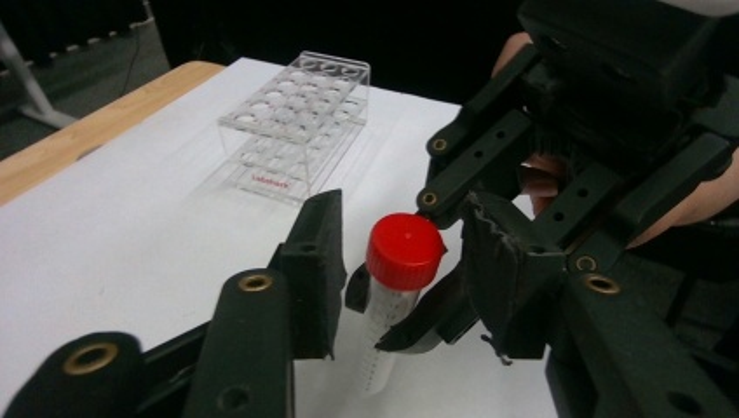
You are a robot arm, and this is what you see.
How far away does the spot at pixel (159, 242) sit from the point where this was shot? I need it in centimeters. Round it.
around 31 cm
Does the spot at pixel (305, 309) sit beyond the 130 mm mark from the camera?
nope
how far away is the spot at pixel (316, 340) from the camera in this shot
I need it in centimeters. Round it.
around 8 cm
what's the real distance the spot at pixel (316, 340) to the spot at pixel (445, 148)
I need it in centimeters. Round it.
around 10 cm
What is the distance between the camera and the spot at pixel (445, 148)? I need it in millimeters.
around 151 mm
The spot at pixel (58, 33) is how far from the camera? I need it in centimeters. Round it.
around 184 cm
